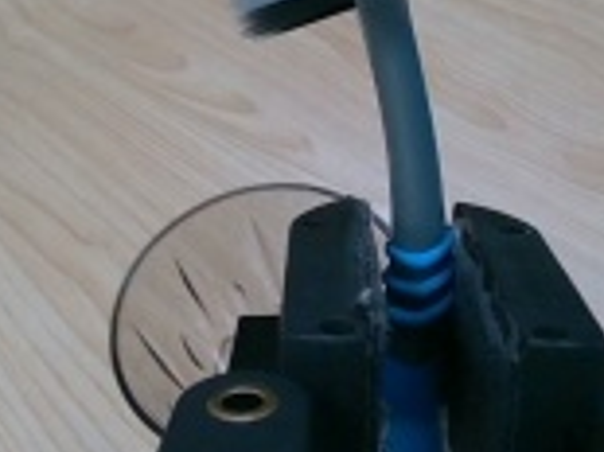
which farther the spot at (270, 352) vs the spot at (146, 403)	The spot at (146, 403)
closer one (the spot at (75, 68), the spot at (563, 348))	The spot at (563, 348)
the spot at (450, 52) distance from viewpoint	38.7 centimeters
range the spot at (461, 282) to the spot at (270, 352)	2.3 centimeters
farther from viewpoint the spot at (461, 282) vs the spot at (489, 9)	The spot at (489, 9)
